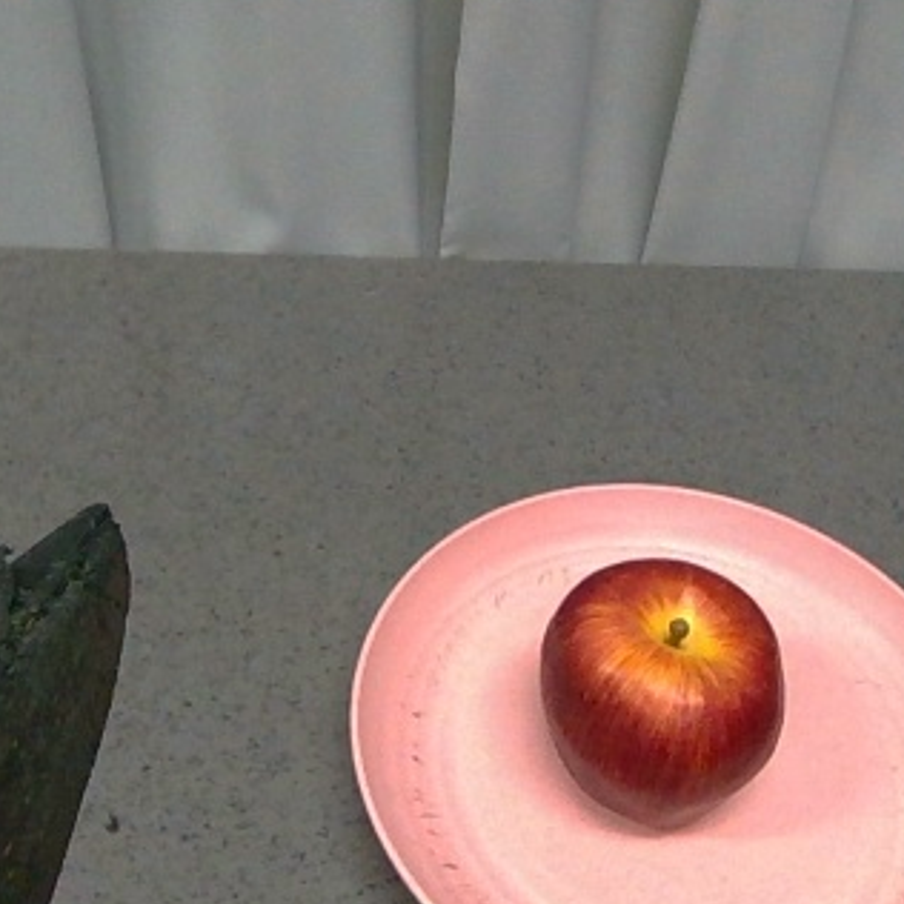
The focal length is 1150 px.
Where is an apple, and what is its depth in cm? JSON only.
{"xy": [656, 650], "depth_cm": 36.1}
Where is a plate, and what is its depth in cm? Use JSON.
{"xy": [848, 879], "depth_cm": 36.9}
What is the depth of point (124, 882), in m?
0.36
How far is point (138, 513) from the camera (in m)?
0.50
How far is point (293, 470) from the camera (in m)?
0.53
